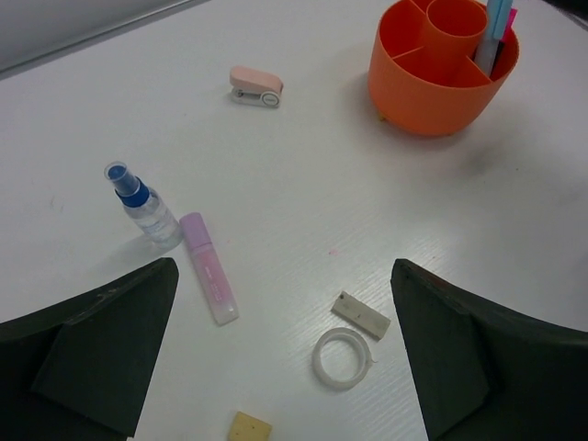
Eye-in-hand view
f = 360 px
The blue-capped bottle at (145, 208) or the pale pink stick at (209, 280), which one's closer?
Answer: blue-capped bottle
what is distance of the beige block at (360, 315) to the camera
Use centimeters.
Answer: 34.1
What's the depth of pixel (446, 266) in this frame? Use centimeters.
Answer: 36.9
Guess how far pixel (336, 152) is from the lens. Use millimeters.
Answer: 426
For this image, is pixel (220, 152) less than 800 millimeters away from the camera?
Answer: Yes.
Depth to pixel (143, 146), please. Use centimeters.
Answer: 42.5
